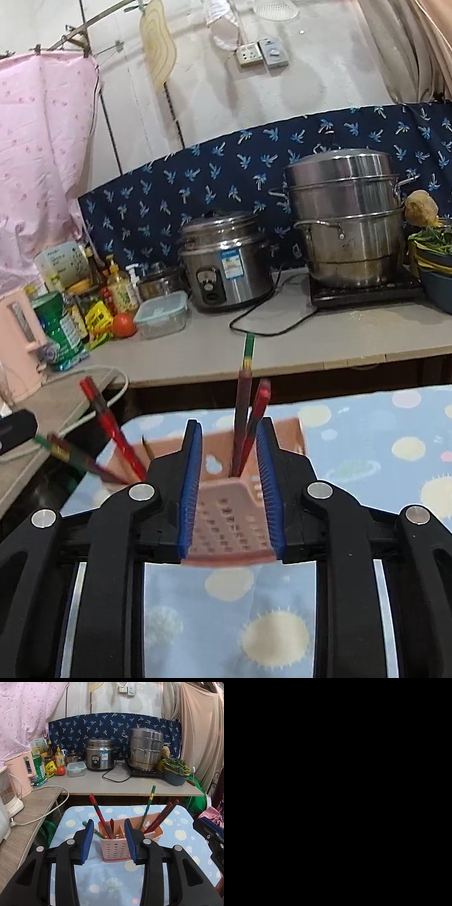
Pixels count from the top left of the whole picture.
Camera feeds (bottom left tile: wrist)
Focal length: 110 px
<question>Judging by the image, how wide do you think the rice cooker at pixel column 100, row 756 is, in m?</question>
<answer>~0.222m</answer>
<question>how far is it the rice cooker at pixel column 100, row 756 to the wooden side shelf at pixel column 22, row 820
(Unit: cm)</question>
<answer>~66.4cm</answer>
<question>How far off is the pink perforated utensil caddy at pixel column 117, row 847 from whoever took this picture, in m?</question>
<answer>~0.244m</answer>
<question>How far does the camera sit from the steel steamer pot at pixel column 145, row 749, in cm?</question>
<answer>~65.6cm</answer>
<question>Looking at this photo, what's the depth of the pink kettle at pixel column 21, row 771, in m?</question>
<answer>~0.430m</answer>
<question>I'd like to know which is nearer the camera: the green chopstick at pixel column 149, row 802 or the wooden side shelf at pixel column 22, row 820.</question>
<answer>the green chopstick</answer>
